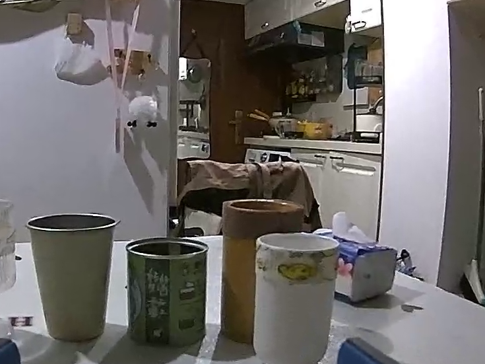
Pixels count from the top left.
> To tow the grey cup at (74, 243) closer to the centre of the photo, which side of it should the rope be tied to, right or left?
right
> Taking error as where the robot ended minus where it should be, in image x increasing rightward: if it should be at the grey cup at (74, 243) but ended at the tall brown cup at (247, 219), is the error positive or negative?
positive
